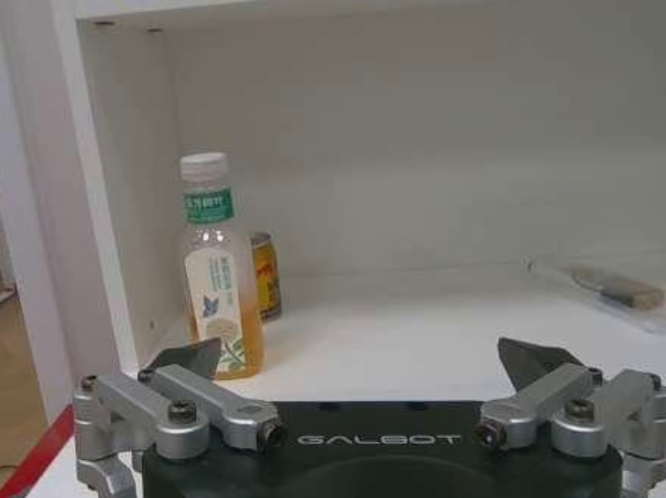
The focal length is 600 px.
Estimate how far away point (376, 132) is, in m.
0.740
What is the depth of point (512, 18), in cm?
70.0
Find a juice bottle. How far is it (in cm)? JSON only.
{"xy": [215, 246], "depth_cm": 51.0}
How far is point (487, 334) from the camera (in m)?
0.589
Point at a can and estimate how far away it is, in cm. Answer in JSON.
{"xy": [272, 288], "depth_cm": 64.9}
